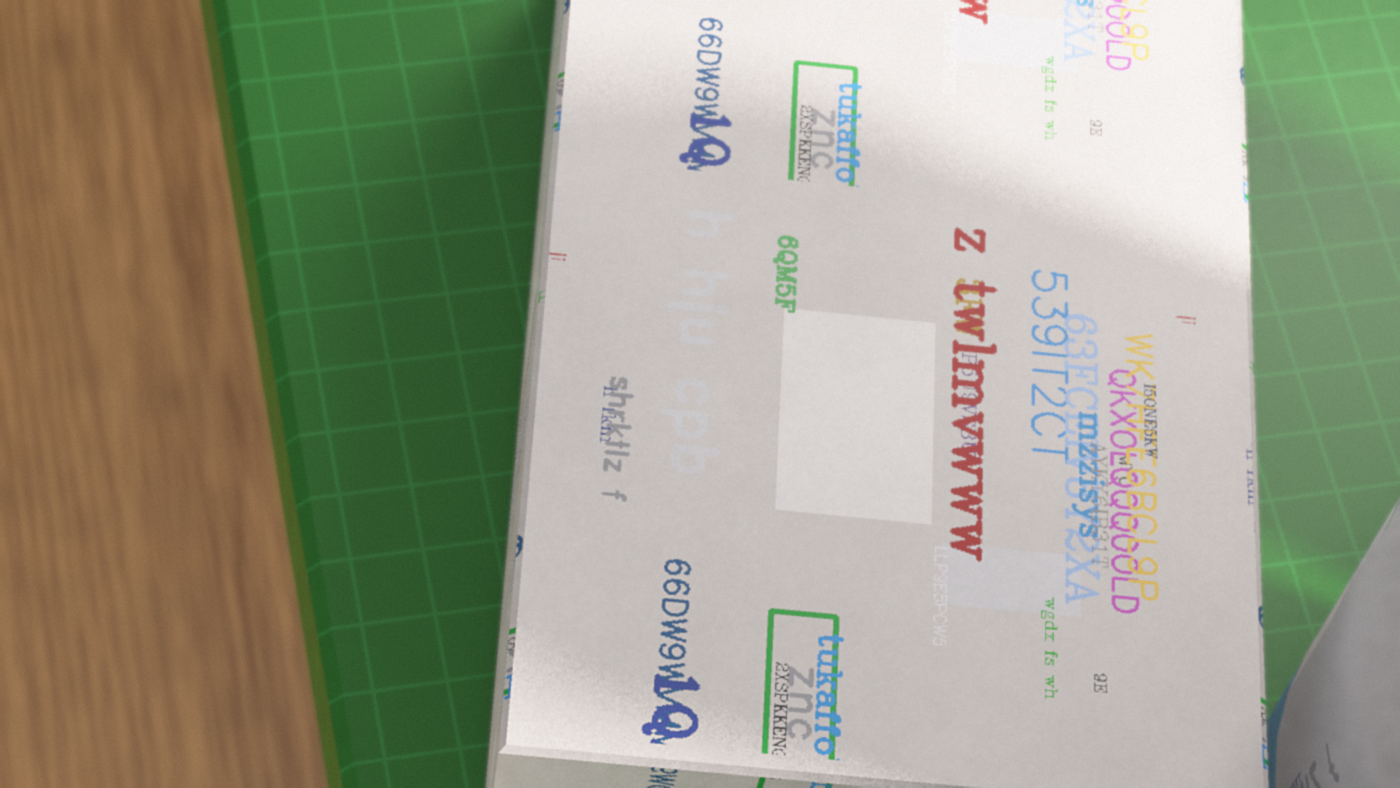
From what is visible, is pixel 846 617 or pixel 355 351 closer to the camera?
pixel 846 617

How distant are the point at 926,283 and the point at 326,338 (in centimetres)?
10.5

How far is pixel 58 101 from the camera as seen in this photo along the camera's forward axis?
161.7 centimetres

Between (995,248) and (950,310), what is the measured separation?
0.037ft

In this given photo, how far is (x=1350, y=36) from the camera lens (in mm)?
544

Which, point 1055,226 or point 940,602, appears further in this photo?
point 1055,226

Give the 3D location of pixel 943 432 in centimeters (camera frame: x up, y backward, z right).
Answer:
(-0.5, -42.1, 3.0)

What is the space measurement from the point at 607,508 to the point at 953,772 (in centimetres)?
5.2

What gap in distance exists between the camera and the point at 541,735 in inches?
15.54

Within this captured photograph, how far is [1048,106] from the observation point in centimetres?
44.7

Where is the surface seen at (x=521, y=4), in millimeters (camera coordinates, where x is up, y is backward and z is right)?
(60, -529, -28)

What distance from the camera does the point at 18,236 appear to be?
157.8cm

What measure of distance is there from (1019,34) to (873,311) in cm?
4.9

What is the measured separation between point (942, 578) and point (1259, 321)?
0.402 ft

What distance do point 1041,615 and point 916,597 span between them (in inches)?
0.60

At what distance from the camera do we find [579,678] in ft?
1.308

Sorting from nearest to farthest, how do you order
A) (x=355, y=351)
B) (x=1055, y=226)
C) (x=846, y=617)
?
1. (x=846, y=617)
2. (x=1055, y=226)
3. (x=355, y=351)

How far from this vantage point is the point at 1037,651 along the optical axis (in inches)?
16.02

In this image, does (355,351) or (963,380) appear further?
(355,351)

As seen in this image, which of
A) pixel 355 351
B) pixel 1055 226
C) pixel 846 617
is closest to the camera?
pixel 846 617

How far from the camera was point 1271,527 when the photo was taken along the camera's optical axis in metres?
0.497

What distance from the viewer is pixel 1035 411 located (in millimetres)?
424

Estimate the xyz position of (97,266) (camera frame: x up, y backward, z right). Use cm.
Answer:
(5.9, -157.4, -27.7)
